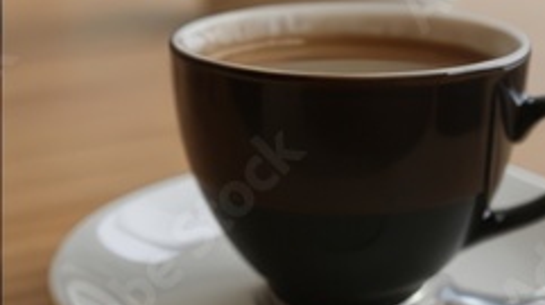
Question: I'm curious how long the cup rim at (333, 16) is.
Answer: 9.6cm

Question: How far back from the lens is the coffee cup at (360, 143)?
Answer: 43.7cm

Question: How much is the distance from the coffee cup at (360, 143) to the cup rim at (333, 16)?
Answer: 7.2cm

